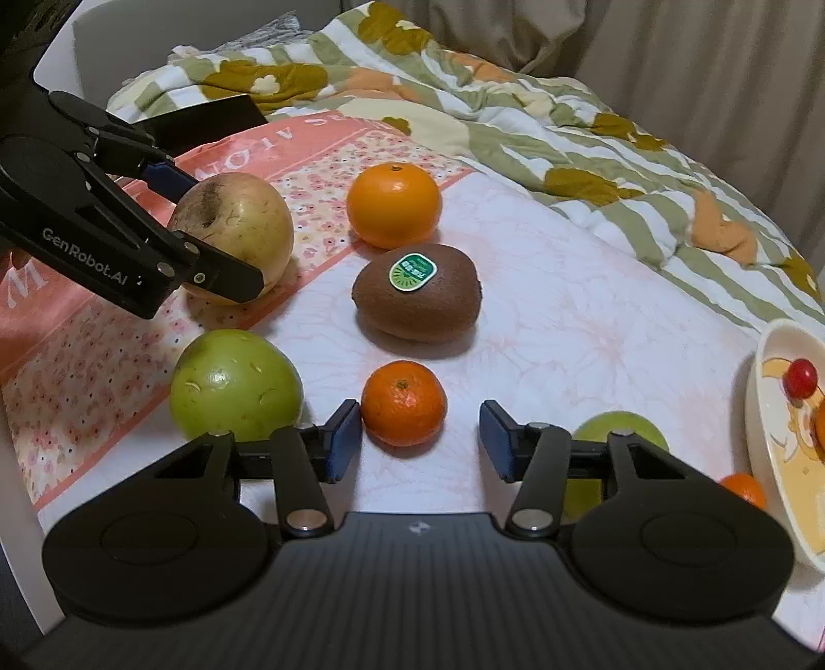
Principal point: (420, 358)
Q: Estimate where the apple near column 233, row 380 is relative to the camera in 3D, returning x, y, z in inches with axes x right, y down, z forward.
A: (-2.6, 0.8, 4.9)
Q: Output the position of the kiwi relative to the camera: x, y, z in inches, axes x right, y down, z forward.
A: (0.3, -0.2, 6.8)
